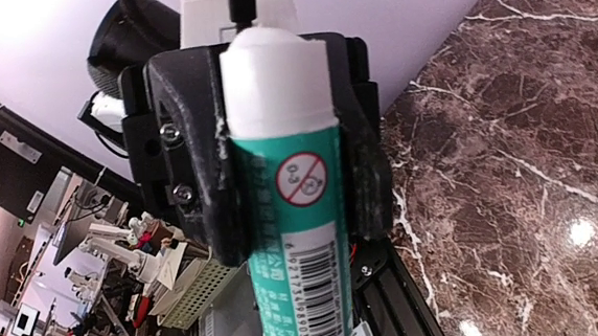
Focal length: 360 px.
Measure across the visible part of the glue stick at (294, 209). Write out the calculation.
Real span ≈ 1.9 cm
Opposite edges: (251, 216), (343, 202)
Apparent span = sqrt((343 - 251)^2 + (216 - 202)^2) = 93 px
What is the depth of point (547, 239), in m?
0.287
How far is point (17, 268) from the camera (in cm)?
345.4
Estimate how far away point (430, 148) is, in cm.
48.7
